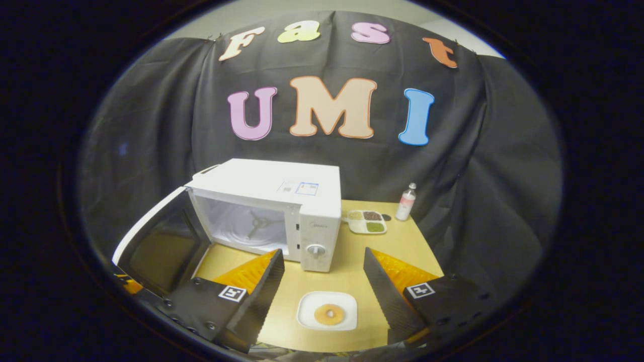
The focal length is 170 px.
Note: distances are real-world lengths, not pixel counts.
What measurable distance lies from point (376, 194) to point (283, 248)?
1.699 ft

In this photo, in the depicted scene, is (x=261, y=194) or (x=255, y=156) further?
(x=255, y=156)

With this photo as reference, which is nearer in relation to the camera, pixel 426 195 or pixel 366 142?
pixel 366 142

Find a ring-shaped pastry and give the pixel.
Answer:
(329, 314)

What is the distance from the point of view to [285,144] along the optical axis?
2.203 feet

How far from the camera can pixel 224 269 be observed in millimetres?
351

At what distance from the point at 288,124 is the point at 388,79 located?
48.3 centimetres

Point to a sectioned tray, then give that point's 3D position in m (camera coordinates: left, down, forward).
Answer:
(368, 221), at (-0.190, 0.170, 0.615)

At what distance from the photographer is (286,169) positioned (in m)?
0.482

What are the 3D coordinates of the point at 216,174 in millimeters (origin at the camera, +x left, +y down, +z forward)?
(328, -35, 418)

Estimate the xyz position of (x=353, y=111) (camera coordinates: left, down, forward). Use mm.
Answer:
(-127, -331, 570)

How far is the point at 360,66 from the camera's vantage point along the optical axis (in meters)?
0.465

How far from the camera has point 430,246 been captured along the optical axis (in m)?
0.803

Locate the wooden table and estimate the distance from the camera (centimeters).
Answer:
(403, 246), 48.2 centimeters

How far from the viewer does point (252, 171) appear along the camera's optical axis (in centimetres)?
46.2

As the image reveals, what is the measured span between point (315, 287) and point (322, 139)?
1.996ft

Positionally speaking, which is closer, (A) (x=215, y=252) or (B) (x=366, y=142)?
(A) (x=215, y=252)

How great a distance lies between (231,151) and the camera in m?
0.684

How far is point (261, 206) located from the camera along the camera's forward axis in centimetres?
33.2

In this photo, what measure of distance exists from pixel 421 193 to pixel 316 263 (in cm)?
66.0

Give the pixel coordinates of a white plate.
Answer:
[352, 306]
